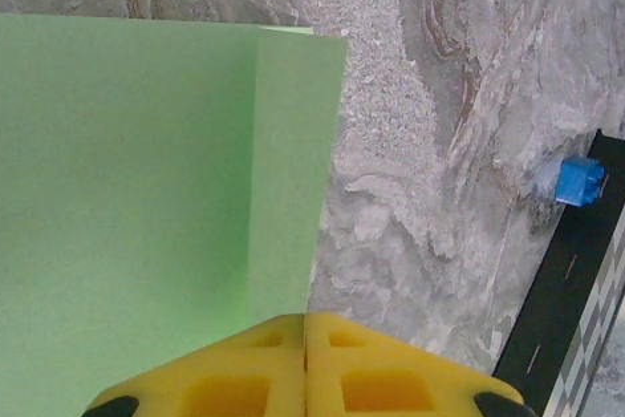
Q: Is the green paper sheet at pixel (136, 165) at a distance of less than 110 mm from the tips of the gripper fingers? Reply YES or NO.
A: YES
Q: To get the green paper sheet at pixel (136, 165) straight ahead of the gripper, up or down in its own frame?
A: up
